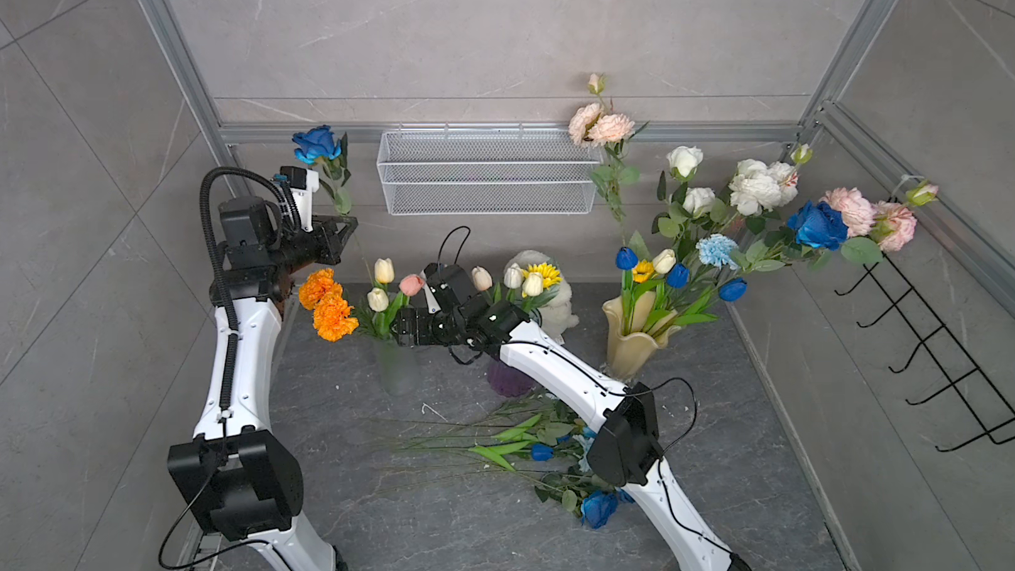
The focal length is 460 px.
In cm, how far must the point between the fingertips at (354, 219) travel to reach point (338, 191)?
5.7
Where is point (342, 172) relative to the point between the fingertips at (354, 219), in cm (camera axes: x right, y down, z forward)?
-0.5, -6.3, -5.2
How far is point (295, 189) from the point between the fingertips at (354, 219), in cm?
12.8
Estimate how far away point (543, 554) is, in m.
0.810
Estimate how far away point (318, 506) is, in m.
0.865
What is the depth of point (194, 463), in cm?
43.7
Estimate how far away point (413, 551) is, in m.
0.812
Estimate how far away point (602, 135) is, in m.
0.782
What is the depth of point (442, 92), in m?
0.886
